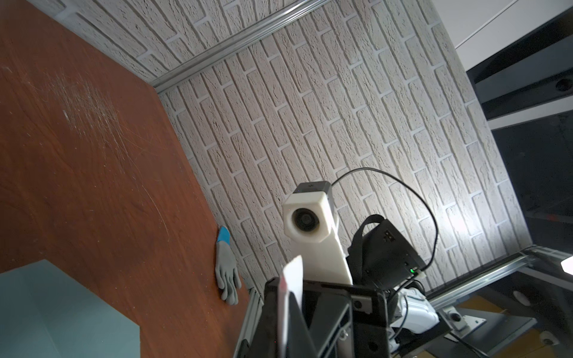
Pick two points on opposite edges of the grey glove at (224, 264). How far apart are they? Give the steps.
Real size: about 19.1 cm
Edges: (218, 234), (234, 305)
Size in the image = sqrt((234 - 218)^2 + (305 - 234)^2) = 73 px
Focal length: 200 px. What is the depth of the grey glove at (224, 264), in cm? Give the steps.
Distance from the camera = focal length * real size / size in the image = 200 * 19.1 / 73 = 52.3 cm
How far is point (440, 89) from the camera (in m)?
0.664
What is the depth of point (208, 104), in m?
0.699
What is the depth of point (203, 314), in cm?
41.2
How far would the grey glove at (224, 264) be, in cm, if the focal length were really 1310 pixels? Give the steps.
Distance from the camera = focal length * real size / size in the image = 1310 * 19.1 / 73 = 342.8 cm
